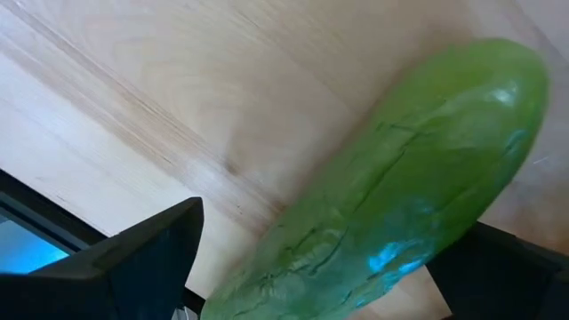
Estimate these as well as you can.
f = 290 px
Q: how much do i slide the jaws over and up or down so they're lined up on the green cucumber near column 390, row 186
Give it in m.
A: Right by 0.016 m, up by 0.025 m.
